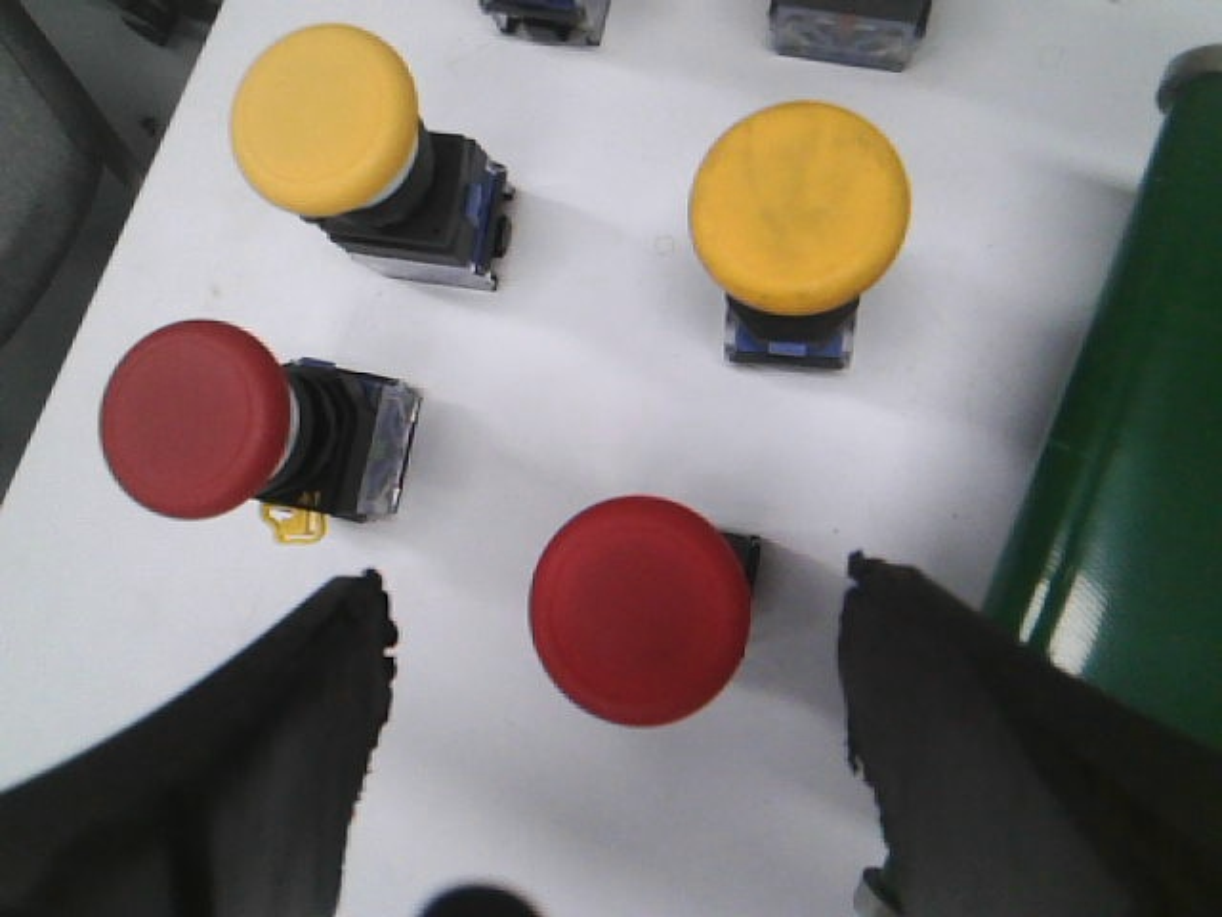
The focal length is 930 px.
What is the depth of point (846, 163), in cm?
16.2
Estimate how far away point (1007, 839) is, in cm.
8.0
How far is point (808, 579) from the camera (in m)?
0.23
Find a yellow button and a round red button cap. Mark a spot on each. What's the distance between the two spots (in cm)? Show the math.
Yellow button: pixel (799, 191), depth ≈ 16.3 cm
Round red button cap: pixel (638, 591), depth ≈ 15.9 cm
Difference across the image ≈ 7.4 cm
Depth difference = 16.3 - 15.9 = 0.4 cm
Distance = √(difference across the image² + depth difference²) = √(7.4² + 0.4²) = 7.4 cm
